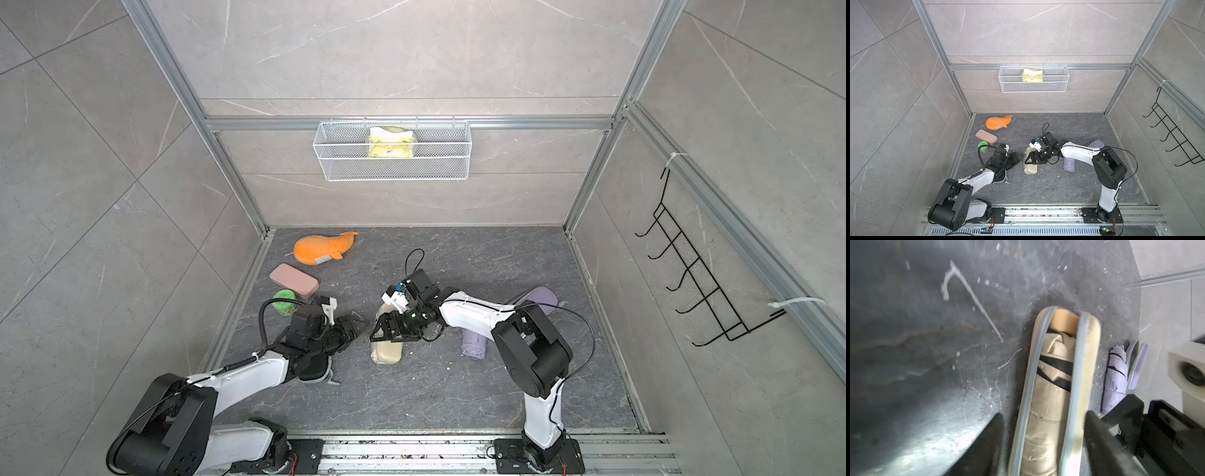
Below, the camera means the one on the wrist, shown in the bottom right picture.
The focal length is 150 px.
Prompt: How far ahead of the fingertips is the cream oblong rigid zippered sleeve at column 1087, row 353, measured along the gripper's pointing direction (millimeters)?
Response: 47 mm

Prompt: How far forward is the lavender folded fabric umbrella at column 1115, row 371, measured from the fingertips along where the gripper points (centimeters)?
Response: 21.1 cm

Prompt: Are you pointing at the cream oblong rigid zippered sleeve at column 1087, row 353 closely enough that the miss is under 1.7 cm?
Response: Nope

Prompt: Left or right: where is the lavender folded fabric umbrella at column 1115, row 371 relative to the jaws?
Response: Right

